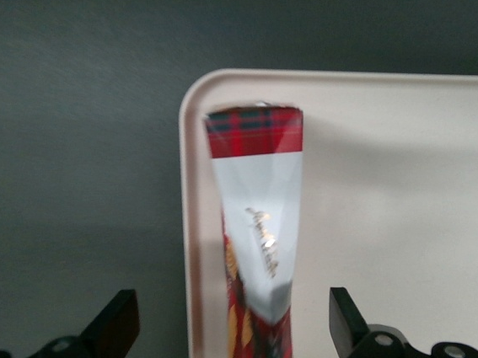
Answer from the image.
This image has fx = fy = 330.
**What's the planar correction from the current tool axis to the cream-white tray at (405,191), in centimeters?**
12.9 cm to the right, 3.4 cm up.

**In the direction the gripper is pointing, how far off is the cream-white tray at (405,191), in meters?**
0.095 m.

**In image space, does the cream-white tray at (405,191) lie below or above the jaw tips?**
Above.

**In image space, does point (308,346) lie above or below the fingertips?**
Below.

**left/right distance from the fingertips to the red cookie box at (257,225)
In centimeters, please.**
1.3 cm to the right.

